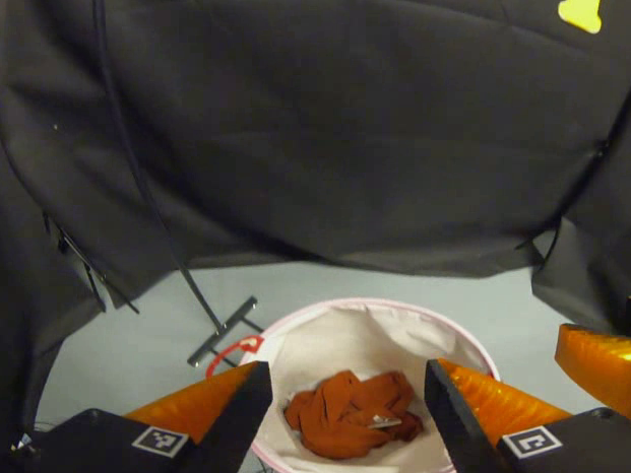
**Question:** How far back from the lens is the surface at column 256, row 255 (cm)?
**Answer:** 105.1 cm

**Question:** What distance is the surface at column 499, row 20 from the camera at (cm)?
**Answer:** 43.3 cm

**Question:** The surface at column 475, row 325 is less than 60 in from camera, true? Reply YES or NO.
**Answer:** YES

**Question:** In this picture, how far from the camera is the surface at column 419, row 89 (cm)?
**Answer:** 59.8 cm

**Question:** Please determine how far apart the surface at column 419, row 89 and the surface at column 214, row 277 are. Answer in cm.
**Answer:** 96.8 cm

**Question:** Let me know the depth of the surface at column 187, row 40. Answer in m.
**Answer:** 0.497 m

